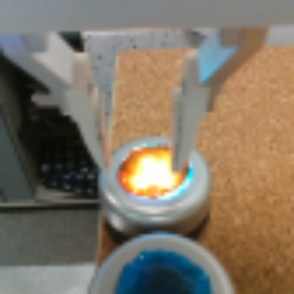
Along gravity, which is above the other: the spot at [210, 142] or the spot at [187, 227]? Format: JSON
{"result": "spot at [187, 227]"}
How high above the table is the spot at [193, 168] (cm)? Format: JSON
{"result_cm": 3.9}
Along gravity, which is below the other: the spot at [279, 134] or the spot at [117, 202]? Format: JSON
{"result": "spot at [279, 134]"}
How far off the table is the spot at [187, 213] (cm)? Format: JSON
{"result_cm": 3.3}
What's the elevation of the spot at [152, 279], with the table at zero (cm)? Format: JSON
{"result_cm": 4.4}
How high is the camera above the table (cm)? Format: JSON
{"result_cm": 19.8}
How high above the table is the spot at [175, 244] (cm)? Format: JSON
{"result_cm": 3.9}
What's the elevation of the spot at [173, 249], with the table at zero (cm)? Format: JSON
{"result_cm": 3.9}
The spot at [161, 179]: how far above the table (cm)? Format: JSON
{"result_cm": 4.2}
